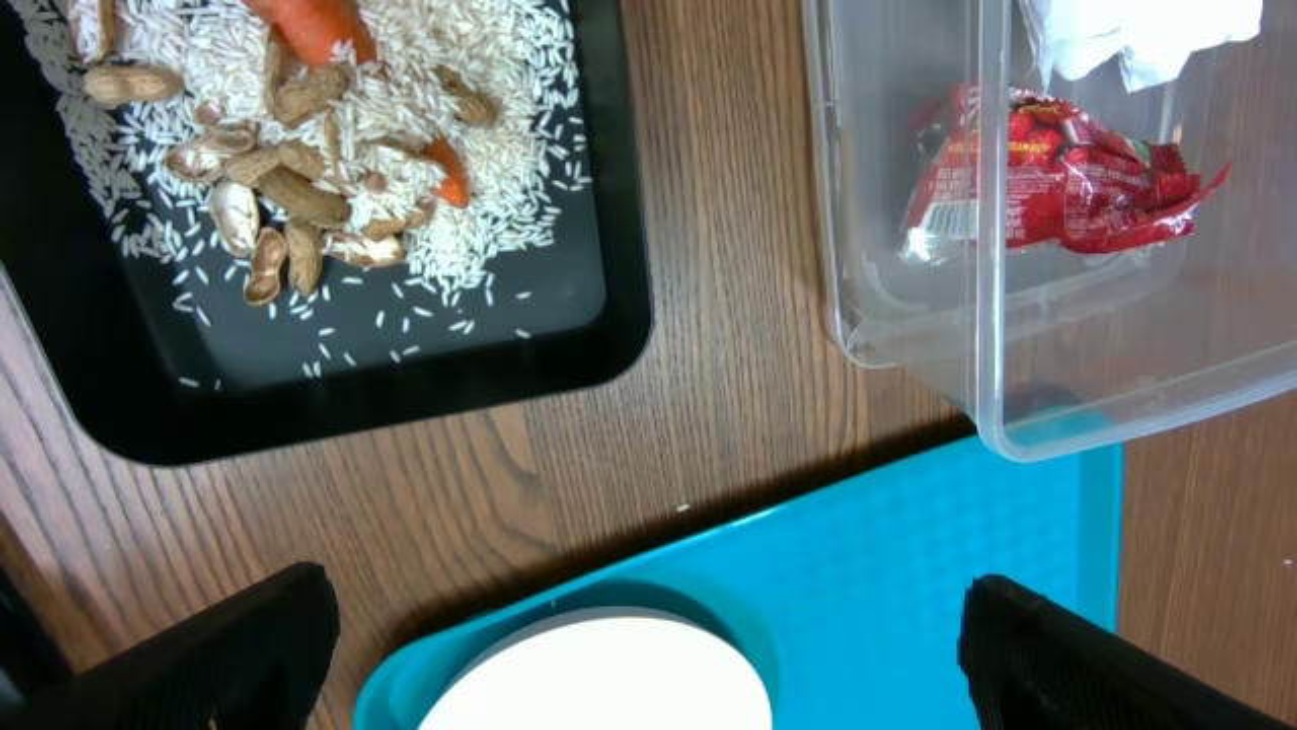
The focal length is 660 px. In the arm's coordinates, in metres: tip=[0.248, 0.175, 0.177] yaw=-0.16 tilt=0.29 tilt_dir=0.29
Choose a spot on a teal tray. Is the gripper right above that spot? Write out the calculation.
Teal tray: pixel (825, 580)
Going straight down, the gripper lands at: (531, 304)
Gap right in the image ≈ 0.146 m
Gap up in the image ≈ -0.157 m
Image right, in the arm's axes = (cos(yaw), sin(yaw)) = (cos(-0.16), sin(-0.16)) = (0.987, -0.159)
Image up, in the arm's axes = (-sin(yaw), cos(yaw)) = (0.159, 0.987)
Move = gap right * image right + gap up * image up = 0.146 * (0.987, -0.159) + (-0.157) * (0.159, 0.987) = (0.119, -0.178) m
Goal = tip + move = (0.248, 0.175) + (0.119, -0.178) = (0.367, -0.003) m
Distance to move = sqrt(0.119^2 + (-0.178)^2) = 0.214 m
Lined up (within 0.02 m)? 0.214 >= 0.02, so no
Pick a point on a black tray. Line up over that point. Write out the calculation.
Black tray: pixel (124, 347)
Going straight down, the gripper lands at: (531, 304)
Gap right in the image ≈ -0.141 m
Gap up in the image ≈ -0.007 m
Image right, in the arm's axes = (cos(yaw), sin(yaw)) = (cos(-0.16), sin(-0.16)) = (0.987, -0.159)
Image up, in the arm's axes = (-sin(yaw), cos(yaw)) = (0.159, 0.987)
Move = gap right * image right + gap up * image up = -0.141 * (0.987, -0.159) + (-0.007) * (0.159, 0.987) = (-0.140, 0.016) m
Goal = tip + move = (0.248, 0.175) + (-0.140, 0.016) = (0.108, 0.191) m
Distance to move = sqrt((-0.140)^2 + 0.016^2) = 0.141 m
Lined up before moving (within 0.02 m)? 0.141 >= 0.02, so no
